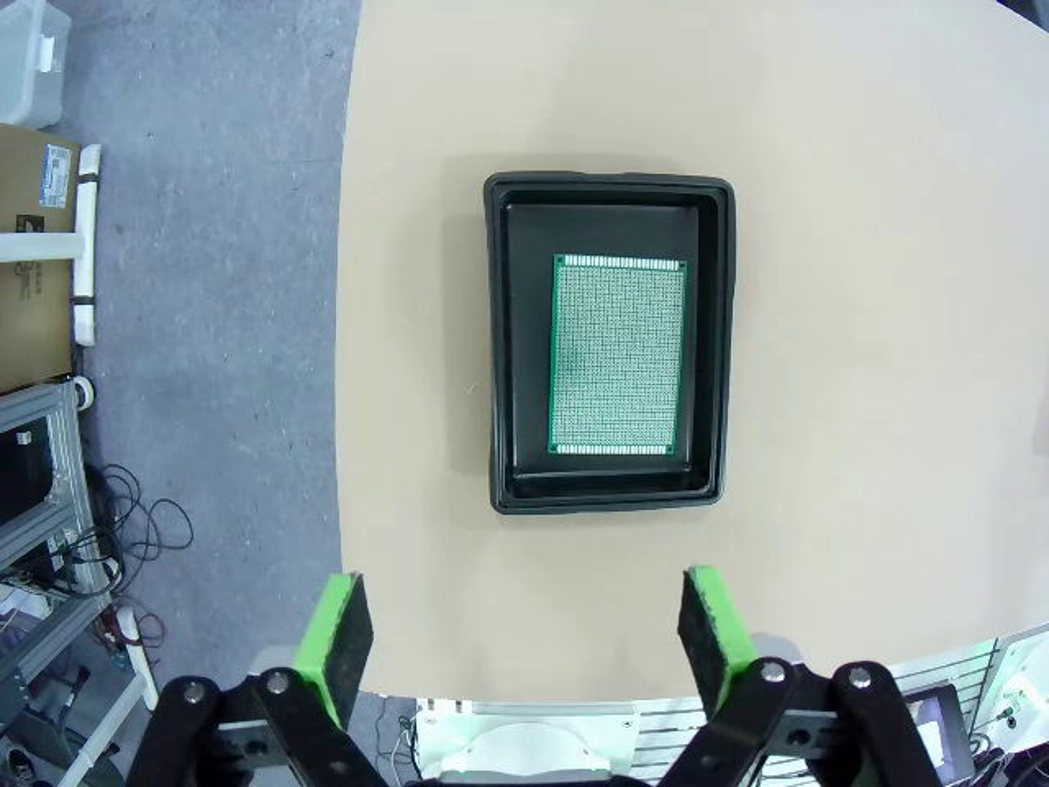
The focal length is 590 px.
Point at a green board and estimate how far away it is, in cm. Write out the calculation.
Pixel: (617, 335)
Endpoints: (613, 453), (620, 259)
Apparent size = sqrt((620 - 613)^2 + (453 - 259)^2) = 194 px
Physical size: about 11.8 cm
Distance = focal length * physical size / apparent size = 590 * 11.8 / 194 = 35.9 cm
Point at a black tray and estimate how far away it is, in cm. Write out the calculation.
Pixel: (541, 213)
Endpoints: (608, 176), (608, 509)
Apparent size = 509 - 176 = 333 px
Physical size: about 18.8 cm
Distance = focal length * physical size / apparent size = 590 * 18.8 / 333 = 33.3 cm
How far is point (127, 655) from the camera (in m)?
1.373
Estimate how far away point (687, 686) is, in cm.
40.8
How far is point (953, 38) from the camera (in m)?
0.305
